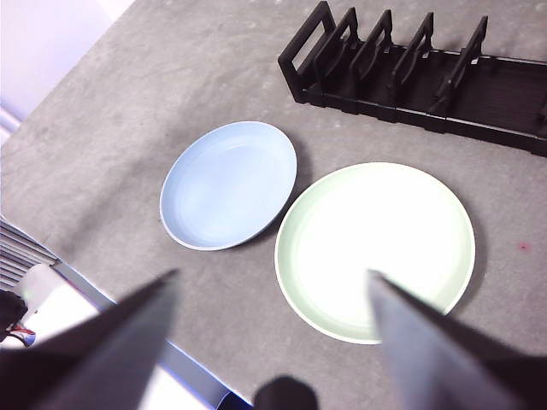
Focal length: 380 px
[request] What's the range from the camera to point column 87, row 295 (inches)? Format: JSON
[reply] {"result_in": 20.6}
[request] Measure the straight-line distance from the green plate near column 375, row 248 to point column 125, row 354. I need it in inches. Format: JSON
[reply] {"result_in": 13.8}
[request] the depth at the green plate near column 375, row 248 (inches)? Format: JSON
[reply] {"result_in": 16.3}
[request] Could you estimate how far point column 320, row 272 is from the camera (inches)? Format: JSON
[reply] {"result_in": 16.6}
[request] Work out whether point column 125, row 354 or point column 239, row 20 is the more distant one. Format: JSON
[reply] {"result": "point column 239, row 20"}
[request] What's the depth to point column 236, row 351 (inches)? Format: JSON
[reply] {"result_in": 16.2}
